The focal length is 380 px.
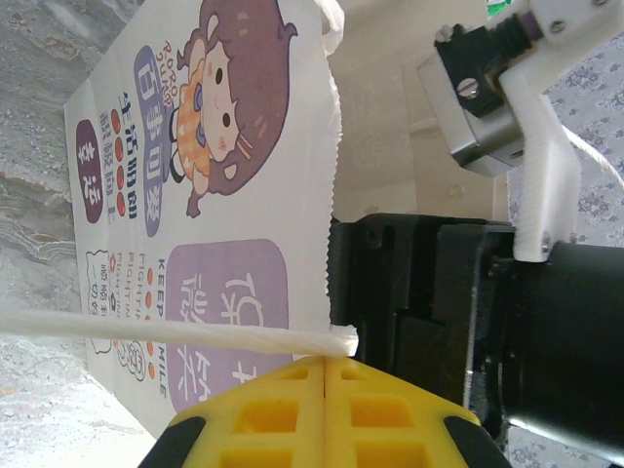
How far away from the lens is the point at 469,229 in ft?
0.27

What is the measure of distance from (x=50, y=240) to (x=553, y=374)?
0.32m

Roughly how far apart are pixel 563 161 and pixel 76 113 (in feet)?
0.98

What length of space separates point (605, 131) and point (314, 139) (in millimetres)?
762

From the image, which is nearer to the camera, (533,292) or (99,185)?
(533,292)

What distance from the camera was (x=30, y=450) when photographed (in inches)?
10.47

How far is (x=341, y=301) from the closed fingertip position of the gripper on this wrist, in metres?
0.02

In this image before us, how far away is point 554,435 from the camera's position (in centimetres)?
9.3

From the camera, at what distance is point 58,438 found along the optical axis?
27.6 cm

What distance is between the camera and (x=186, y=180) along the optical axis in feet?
0.49

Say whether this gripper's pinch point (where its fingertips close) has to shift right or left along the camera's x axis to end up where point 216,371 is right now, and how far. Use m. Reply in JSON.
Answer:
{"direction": "left", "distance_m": 0.035}

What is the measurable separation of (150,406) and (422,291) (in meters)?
0.16

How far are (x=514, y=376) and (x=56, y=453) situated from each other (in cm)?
32.4

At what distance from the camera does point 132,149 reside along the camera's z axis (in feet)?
0.65

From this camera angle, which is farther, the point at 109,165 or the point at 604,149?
the point at 604,149

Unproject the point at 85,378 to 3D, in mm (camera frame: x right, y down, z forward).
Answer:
(-177, 110, 290)

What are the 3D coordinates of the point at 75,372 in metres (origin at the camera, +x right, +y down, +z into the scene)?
(-0.182, 0.105, 0.286)

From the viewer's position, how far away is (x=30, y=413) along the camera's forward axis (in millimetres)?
267

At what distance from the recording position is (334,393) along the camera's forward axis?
0.232 ft

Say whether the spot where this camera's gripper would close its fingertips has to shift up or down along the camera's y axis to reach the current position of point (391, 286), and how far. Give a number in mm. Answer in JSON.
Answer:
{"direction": "up", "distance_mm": 22}

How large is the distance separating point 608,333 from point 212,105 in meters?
0.13

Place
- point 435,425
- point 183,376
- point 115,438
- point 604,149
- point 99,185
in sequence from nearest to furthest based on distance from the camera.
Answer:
point 435,425 → point 183,376 → point 99,185 → point 115,438 → point 604,149

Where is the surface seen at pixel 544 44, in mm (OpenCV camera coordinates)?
(60, -50, 99)

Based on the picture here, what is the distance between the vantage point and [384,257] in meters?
0.10

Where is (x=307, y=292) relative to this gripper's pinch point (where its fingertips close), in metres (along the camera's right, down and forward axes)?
(-0.004, -0.020, 0.009)

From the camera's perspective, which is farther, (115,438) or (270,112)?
(115,438)

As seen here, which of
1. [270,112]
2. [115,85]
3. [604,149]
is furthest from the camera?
[604,149]
